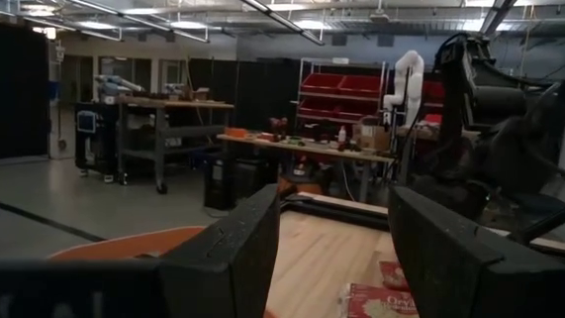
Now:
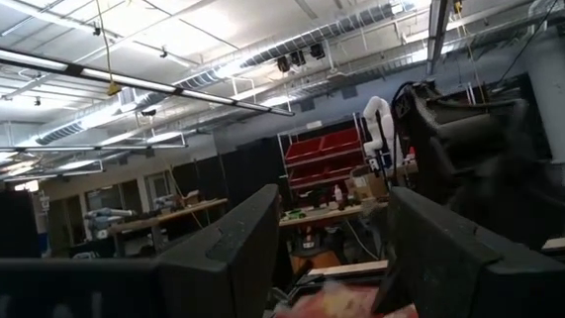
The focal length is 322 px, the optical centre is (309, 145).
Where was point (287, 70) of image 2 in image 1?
out of view
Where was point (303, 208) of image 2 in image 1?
[304, 138]
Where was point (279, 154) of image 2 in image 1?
[297, 78]
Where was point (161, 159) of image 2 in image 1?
[180, 47]
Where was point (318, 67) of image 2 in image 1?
[364, 3]
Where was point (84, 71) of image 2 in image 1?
out of view
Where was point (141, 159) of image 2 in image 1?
[160, 40]
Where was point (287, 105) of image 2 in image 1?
[319, 33]
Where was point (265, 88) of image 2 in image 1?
[303, 7]
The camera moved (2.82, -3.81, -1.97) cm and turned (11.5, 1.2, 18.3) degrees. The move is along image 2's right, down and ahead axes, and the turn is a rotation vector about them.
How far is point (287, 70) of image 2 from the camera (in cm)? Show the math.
Match in image 1: out of view, so can't triangulate
Depth ≈ 517.3 cm
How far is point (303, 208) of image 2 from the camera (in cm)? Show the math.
Match in image 1: (304, 138)
Lens distortion: small
Corrected for the turn = (304, 138) rotated by (-11.5, -1.2, -18.3) degrees = (306, 205)
Disparity in x = 306 - 303 = 3 px, too small to triangulate
Depth ≈ 372.1 cm
